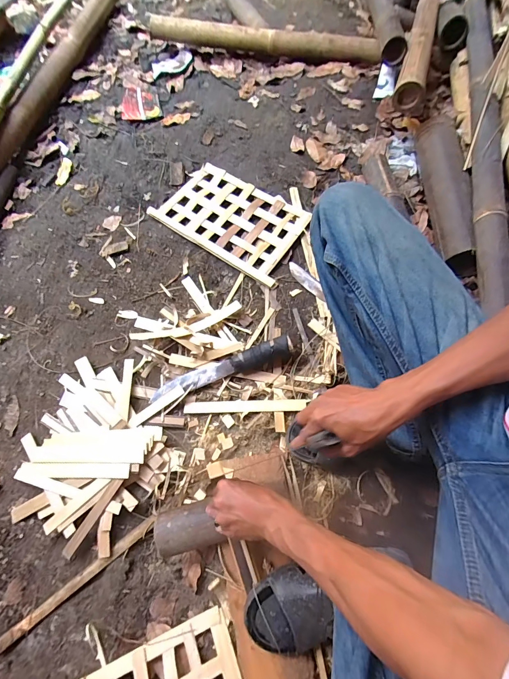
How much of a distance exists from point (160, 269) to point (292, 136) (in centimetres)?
57.7

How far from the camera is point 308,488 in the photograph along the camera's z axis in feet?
1.93

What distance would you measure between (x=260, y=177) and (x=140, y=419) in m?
0.70

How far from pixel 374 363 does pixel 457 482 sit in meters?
0.19

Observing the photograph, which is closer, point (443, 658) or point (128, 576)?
point (443, 658)

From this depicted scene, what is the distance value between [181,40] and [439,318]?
1250mm

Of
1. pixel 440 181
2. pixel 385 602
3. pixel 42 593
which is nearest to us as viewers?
pixel 385 602

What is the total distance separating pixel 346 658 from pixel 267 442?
32.6cm

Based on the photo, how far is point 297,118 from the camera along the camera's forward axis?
98.9 centimetres

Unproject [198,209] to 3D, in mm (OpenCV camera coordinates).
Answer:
(-148, -341, 856)

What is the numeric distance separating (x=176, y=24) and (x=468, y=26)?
2.874 ft

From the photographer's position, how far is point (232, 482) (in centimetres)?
46.6

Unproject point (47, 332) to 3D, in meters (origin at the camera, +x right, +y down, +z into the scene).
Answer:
(-0.473, -0.016, 0.742)

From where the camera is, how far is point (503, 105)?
30.99 inches

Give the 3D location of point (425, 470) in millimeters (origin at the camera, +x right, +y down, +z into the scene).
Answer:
(308, 236, 586)

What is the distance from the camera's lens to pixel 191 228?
0.82m

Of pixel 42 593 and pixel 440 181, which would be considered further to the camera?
pixel 440 181

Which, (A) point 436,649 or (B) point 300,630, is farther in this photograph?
(B) point 300,630

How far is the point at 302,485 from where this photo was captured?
0.59 metres

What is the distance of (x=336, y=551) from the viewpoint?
0.34m

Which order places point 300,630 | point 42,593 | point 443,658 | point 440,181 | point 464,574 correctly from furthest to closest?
point 440,181 → point 42,593 → point 300,630 → point 464,574 → point 443,658

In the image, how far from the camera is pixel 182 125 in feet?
3.24

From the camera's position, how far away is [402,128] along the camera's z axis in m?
0.91
